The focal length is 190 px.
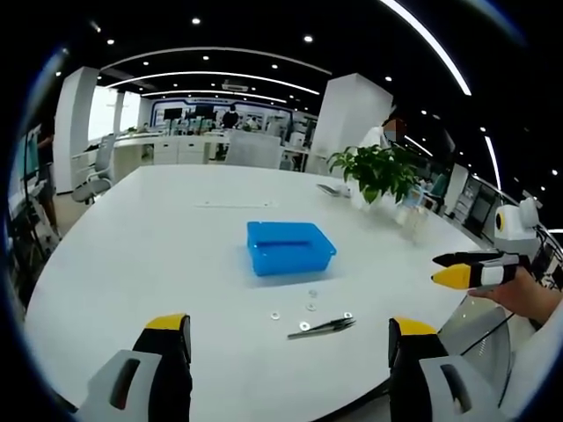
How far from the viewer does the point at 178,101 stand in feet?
12.270

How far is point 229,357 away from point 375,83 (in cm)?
368.1

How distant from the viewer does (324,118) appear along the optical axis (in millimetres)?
2995

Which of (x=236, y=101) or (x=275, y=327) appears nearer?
(x=275, y=327)

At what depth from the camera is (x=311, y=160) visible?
3356mm

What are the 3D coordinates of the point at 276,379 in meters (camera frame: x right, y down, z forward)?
(-0.020, 0.194, 0.180)

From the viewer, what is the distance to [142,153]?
248.9 centimetres

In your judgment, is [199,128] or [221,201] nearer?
[221,201]

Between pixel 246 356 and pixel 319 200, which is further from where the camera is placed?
pixel 319 200

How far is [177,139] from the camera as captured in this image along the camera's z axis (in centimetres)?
195.8

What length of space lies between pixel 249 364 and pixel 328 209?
619mm

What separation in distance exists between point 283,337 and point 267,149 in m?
1.661

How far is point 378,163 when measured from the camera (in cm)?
65.0

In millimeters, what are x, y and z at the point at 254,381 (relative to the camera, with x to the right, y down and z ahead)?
(-47, 193, 171)

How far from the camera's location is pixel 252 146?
1545 mm

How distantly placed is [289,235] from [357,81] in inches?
123.96

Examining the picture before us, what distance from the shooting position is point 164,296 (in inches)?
9.42

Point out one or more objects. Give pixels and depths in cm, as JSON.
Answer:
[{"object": "tweezers", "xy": [323, 328], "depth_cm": 26.6}]
